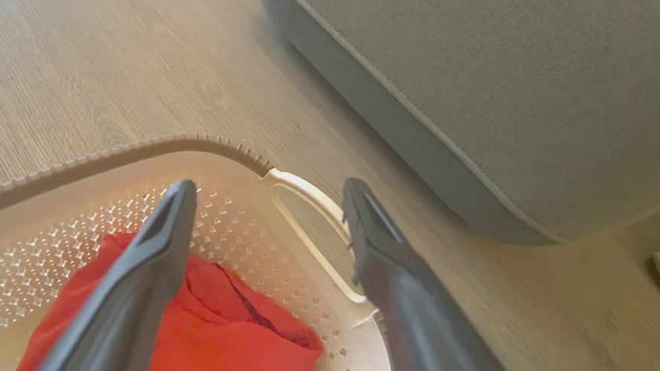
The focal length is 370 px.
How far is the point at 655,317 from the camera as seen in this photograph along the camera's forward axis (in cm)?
67.3

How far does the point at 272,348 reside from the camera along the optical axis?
0.900 ft

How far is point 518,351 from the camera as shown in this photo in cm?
50.0

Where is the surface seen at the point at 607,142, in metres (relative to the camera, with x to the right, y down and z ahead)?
(0.246, -0.039, 0.356)

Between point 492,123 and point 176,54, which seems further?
point 176,54

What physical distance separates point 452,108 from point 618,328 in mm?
462

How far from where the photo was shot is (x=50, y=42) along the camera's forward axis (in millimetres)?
394

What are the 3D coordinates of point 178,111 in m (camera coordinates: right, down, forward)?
(-0.188, -0.091, 0.433)

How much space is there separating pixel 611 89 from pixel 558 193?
11.3 centimetres

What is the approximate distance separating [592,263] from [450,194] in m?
0.35

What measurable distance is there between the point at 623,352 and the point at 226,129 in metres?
0.64

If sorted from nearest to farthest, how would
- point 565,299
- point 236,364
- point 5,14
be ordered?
point 236,364, point 5,14, point 565,299

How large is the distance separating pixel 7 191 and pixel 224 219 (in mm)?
152

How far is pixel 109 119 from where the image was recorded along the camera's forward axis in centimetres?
38.4

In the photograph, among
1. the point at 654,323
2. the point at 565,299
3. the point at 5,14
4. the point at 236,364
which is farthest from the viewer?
the point at 654,323

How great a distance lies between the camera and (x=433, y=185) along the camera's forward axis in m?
0.51

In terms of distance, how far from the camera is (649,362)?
0.61 meters

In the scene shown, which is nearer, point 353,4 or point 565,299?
point 353,4

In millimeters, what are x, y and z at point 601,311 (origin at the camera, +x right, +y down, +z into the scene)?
(401, 186, 616)

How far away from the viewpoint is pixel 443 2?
37.0 cm

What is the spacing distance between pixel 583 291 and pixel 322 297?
52.1cm

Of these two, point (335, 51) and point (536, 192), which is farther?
point (335, 51)

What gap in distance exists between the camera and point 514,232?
469 mm
